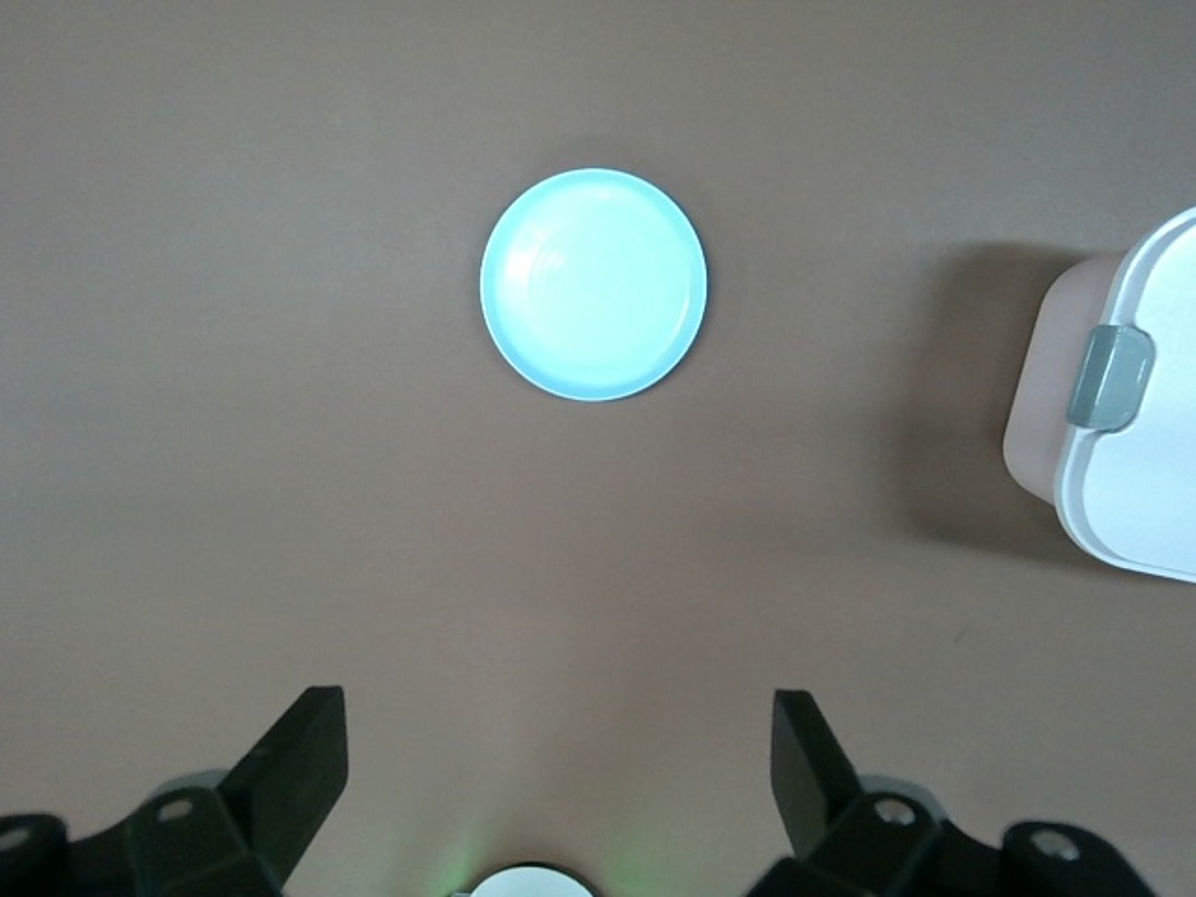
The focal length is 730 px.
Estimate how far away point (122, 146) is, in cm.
60.5
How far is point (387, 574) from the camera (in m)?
0.666
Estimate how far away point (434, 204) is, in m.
0.601
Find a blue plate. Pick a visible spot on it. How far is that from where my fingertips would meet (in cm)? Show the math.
Where the fingertips would meet: pixel (558, 730), depth ≈ 16.4 cm
Blue plate: pixel (591, 262), depth ≈ 59.7 cm
Ahead = object depth - fingertip depth = 59.7 - 16.4 = 43.3 cm
Right of the fingertips ≈ 0.0 cm
Down from the fingertips ≈ -22.2 cm
Straight-line distance = sqrt(ahead^2 + right^2 + down^2) = sqrt(43.3^2 + 0.0^2 + (-22.2)^2) = 48.7 cm
